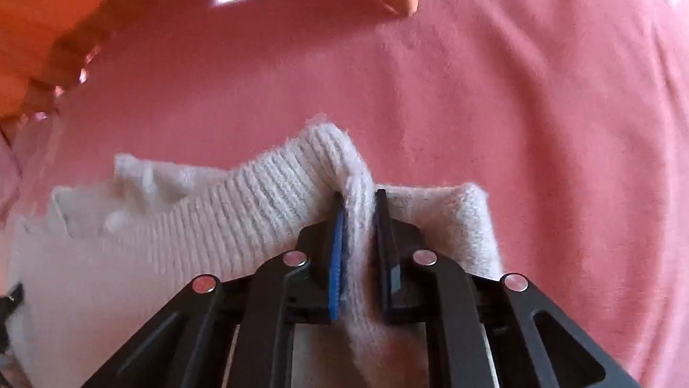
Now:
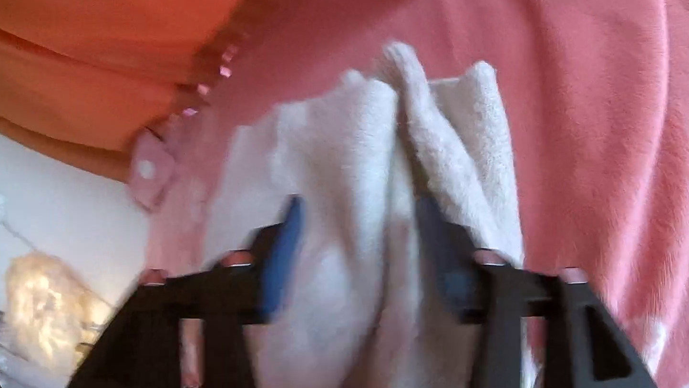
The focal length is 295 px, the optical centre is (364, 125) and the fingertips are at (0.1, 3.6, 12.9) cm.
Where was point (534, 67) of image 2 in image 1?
[533, 180]
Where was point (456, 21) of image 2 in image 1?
[410, 88]
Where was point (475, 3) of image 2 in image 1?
[441, 69]
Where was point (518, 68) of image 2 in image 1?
[509, 176]
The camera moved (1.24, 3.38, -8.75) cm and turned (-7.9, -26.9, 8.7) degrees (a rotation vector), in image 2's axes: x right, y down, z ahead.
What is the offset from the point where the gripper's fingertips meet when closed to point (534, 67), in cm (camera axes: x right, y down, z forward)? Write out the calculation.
In image 1: (533, 180)
Lens distortion: large, but it has little effect on this depth
With the camera's turn undone = (533, 180) rotated by (7.9, 26.9, -8.7) degrees = (816, 102)
Disparity in x = 816 - 534 = 282 px
Pixels from centre = 816 - 364 = 452 px
Depth = (focal length * move right - pixels from centre * move ahead) / disparity = (295 * 1.24 - 452 * (-8.75)) / 282 = (365.8 - (-3955)) / 282 = 4320.8 / 282 = 15.3 cm
Right of the camera: about 10.1 cm
Down from the camera: about -3.5 cm
From the fingertips = (right, down, depth) - fingertips = (10.1, -3.5, 15.3) - (0.1, 3.6, 12.9) = (10.0, -7.1, 2.4) cm
Between the fingers? no
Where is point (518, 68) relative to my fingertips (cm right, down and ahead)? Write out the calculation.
In image 1: (509, 176)
Lens distortion: large, but it has little effect on this depth
With the camera's turn undone = (509, 176) rotated by (7.9, 26.9, -8.7) degrees = (759, 102)
Disparity in x = 759 - 518 = 241 px
Pixels from centre = 759 - 364 = 395 px
Depth = (focal length * move right - pixels from centre * move ahead) / disparity = (295 * 1.24 - 395 * (-8.75)) / 241 = (365.8 - (-3456.25)) / 241 = 3822.05 / 241 = 15.9 cm
Right of the camera: about 9.3 cm
Down from the camera: about -3.5 cm
From the fingertips = (right, down, depth) - fingertips = (9.3, -3.5, 15.9) - (0.1, 3.6, 12.9) = (9.2, -7.1, 3.0) cm
Between the fingers? no
